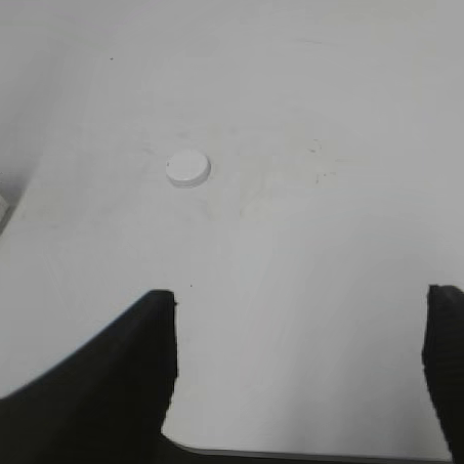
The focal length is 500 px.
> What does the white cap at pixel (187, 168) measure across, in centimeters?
about 3.9 centimeters
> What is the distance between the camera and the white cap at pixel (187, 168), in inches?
about 17.9 inches
